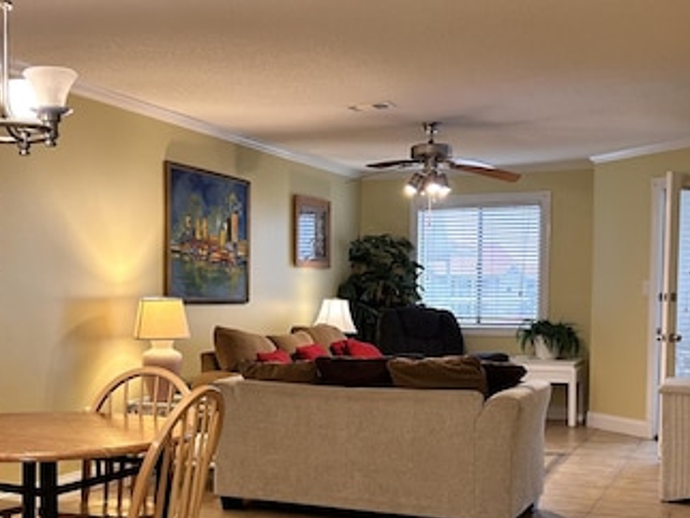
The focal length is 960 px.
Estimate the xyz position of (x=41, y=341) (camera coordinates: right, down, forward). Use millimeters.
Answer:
(-1752, 473, 5431)

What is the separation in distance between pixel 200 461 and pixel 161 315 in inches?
129

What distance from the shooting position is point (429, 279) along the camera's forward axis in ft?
33.6

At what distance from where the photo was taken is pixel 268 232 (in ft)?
27.4

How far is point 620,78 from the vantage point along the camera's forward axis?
5849mm

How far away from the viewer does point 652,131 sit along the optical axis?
7.68 metres

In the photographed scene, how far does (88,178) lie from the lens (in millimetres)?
5878

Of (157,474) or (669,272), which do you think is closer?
(157,474)

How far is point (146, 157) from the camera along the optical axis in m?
6.51

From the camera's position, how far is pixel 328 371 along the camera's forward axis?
502cm

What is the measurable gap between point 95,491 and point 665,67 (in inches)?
153

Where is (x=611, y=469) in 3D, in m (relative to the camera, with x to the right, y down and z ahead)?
(1.80, 1.44, 6.63)

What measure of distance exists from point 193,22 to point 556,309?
6042 millimetres

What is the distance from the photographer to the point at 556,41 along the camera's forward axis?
5.03 m

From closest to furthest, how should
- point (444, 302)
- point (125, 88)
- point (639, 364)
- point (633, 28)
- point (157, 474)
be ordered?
point (157, 474), point (633, 28), point (125, 88), point (639, 364), point (444, 302)

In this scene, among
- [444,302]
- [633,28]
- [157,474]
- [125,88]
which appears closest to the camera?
[157,474]

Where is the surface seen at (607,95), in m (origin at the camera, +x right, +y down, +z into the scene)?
(1.63, -1.01, 6.33)

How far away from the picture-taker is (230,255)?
24.8 feet

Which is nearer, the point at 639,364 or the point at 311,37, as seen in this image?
the point at 311,37

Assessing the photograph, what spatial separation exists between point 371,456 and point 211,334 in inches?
107

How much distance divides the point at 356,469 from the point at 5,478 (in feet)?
6.20

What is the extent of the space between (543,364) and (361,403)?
4.54 m

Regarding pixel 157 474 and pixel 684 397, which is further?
pixel 684 397
